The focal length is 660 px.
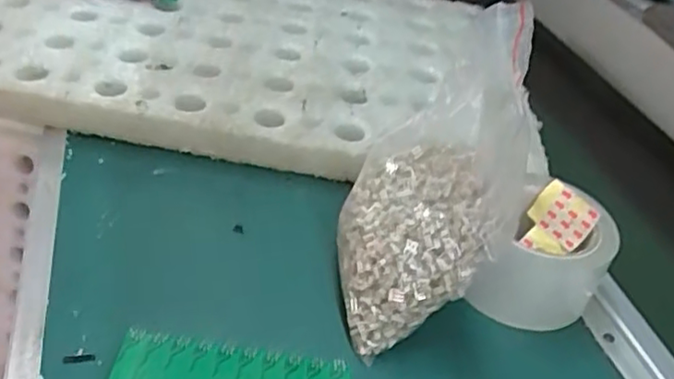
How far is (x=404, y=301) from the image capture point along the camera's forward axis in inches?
16.16

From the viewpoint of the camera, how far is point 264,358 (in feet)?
1.309

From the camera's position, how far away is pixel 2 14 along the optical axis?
0.593 metres

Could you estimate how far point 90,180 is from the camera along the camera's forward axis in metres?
0.549

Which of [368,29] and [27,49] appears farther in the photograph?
[368,29]

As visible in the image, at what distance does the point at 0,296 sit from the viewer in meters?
0.994

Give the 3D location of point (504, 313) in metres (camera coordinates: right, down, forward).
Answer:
(0.117, 0.086, 0.465)

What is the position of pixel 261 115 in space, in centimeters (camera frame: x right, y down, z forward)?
(-6.5, -6.4, 56.7)

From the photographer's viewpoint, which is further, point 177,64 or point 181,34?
point 181,34

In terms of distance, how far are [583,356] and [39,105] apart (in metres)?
0.463

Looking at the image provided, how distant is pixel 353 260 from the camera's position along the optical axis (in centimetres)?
42.8

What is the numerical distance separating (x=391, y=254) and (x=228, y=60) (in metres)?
0.300

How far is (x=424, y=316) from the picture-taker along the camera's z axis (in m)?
0.422

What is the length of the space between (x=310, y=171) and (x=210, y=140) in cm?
8.9

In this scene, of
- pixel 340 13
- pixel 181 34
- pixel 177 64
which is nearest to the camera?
pixel 177 64

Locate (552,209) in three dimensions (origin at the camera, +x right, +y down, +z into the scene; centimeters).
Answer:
(15.9, 1.5, 49.5)

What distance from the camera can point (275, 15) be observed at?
74.9cm

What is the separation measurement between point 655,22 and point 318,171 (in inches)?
24.79

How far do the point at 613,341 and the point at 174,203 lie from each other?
0.354m

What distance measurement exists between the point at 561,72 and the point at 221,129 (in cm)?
33.6

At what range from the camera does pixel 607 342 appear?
471 millimetres

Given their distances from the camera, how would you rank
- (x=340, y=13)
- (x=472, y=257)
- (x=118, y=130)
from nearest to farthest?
(x=472, y=257) → (x=118, y=130) → (x=340, y=13)
